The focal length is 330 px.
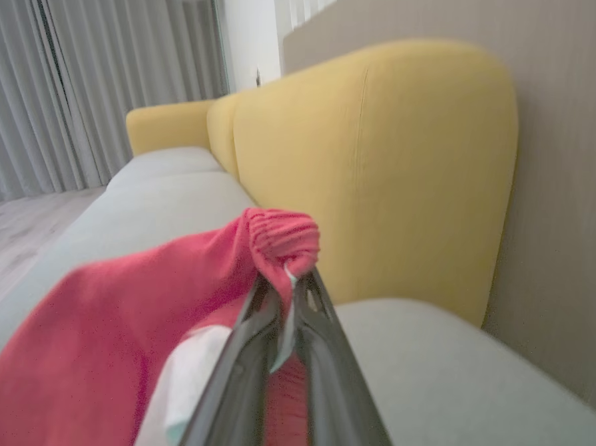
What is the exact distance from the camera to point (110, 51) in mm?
2938

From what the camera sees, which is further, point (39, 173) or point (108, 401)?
point (39, 173)

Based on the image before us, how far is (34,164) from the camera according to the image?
9.675 ft

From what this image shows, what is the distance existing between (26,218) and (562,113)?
300.7 centimetres

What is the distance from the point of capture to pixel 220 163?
6.110ft

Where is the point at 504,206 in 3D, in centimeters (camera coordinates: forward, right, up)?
(54.3, 33.4, 2.6)

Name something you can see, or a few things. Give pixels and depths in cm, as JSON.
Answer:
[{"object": "yellow backrest", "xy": [377, 165], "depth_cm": 46.0}]

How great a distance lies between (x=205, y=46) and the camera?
317.3 centimetres

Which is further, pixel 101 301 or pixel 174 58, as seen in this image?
pixel 174 58

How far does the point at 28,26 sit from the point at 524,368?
3894 mm

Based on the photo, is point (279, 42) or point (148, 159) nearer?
point (279, 42)

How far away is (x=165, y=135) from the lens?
249.0 cm

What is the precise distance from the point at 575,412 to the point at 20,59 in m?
3.930

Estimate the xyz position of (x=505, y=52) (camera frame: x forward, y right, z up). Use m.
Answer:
(0.553, 0.336, 0.276)

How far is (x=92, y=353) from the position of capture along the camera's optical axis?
0.317 ft

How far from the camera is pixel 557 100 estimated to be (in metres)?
0.487

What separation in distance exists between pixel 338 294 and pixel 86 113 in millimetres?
3382

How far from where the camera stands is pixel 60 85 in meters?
2.887
